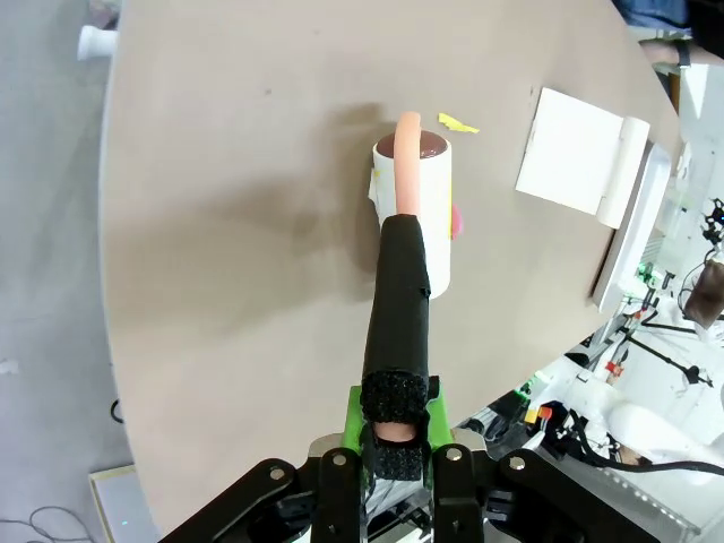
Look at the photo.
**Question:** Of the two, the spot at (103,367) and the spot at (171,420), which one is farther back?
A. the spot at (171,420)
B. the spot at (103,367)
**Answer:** B

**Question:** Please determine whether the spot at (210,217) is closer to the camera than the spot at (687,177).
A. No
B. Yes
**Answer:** B

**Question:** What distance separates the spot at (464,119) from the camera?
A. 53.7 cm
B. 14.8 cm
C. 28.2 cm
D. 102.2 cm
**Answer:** C

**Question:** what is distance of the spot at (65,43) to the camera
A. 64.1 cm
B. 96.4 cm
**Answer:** A

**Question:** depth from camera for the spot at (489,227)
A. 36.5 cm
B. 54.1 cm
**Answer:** A

